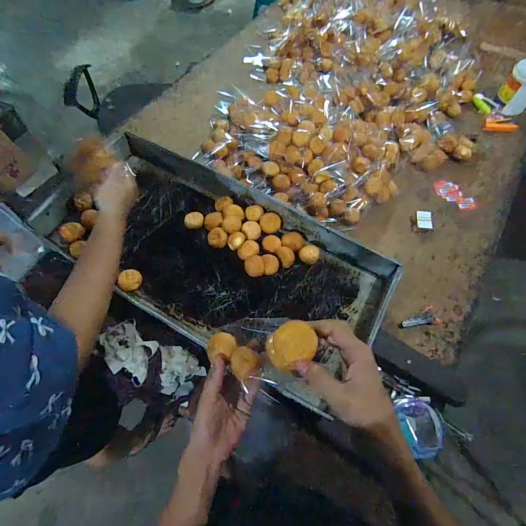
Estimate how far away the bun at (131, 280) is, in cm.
70.3
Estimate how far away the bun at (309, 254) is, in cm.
73.7
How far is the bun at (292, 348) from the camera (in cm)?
35.4
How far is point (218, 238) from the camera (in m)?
0.731
